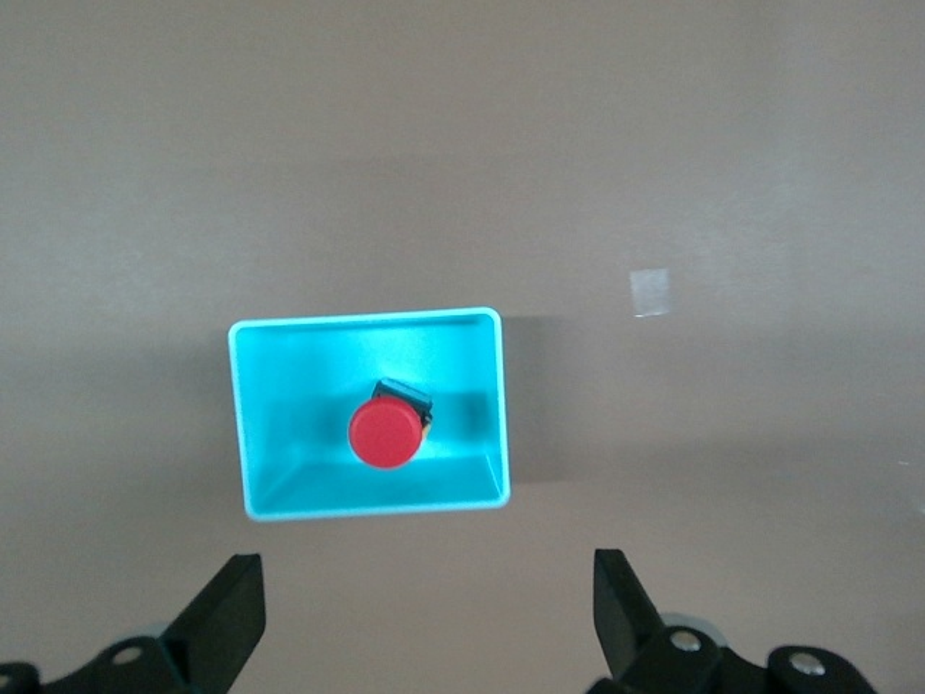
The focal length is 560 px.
Along the tool's pointing axis, how far past the tip is the red button at pixel x=386, y=433? Answer in a sentence. -> Moving straight along its axis, the tool tip reaches the level of the red button at pixel x=386, y=433 after 131 millimeters.
Estimate how far the red button at pixel x=386, y=433 sits to the left or right of the gripper tips. Answer in a sentence. -> To line the gripper up with the red button at pixel x=386, y=433, it needs to move 32 millimeters to the left.
Seen from my wrist camera, is the red button at pixel x=386, y=433 above or below my line, and how far? Answer in a sentence. -> Seen from the wrist camera, the red button at pixel x=386, y=433 sits off the gripper axis vertically, at 9 millimeters up.
